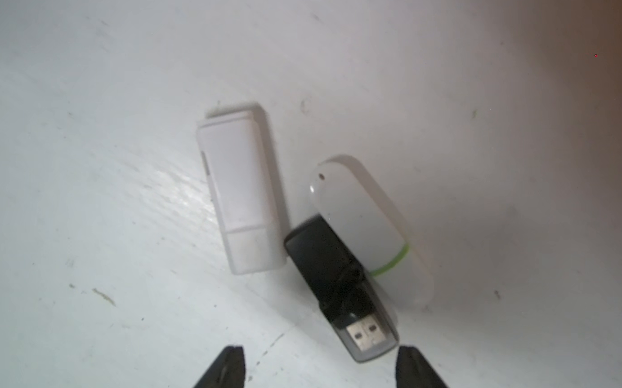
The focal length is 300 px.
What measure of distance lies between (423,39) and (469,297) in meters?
0.086

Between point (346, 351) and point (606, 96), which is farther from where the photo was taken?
point (346, 351)

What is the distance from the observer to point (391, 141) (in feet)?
0.326

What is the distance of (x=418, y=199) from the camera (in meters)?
0.104

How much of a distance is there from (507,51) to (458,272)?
7.0cm

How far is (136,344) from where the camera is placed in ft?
0.402

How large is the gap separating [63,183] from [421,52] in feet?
0.420

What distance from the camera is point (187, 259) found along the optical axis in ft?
0.369

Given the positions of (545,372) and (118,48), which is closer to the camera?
(118,48)

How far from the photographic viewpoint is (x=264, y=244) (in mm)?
103

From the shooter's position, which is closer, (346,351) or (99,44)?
(99,44)

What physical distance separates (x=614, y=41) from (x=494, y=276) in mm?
77

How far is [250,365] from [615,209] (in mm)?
142

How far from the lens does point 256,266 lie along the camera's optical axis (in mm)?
105

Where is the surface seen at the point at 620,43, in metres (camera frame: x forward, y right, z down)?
(0.090, 0.092, -0.042)

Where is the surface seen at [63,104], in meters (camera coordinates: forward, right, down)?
(0.100, -0.082, -0.028)

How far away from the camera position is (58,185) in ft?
0.352

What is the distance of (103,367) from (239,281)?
0.071 meters

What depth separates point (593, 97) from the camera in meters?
0.094

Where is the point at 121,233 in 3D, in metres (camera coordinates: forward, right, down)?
(0.111, -0.069, 0.014)

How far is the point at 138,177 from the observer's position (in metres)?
0.105
